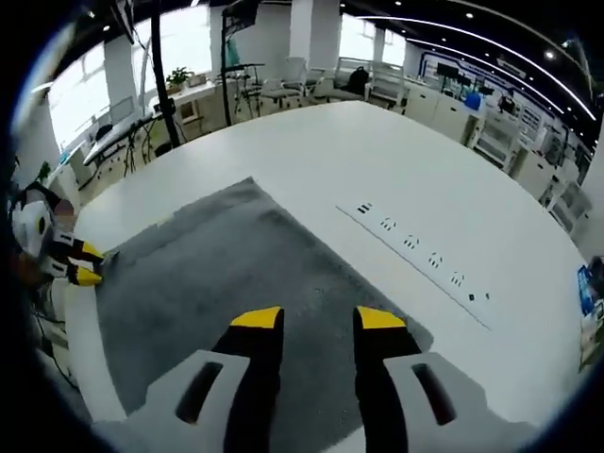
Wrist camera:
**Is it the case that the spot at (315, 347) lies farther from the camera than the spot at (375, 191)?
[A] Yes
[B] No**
B

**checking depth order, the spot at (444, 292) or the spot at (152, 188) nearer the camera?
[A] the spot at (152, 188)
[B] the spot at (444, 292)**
B

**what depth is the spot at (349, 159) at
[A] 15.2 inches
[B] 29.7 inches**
A

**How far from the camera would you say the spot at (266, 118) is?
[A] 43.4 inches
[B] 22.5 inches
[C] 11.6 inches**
B

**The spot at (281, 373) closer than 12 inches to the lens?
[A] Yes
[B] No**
A

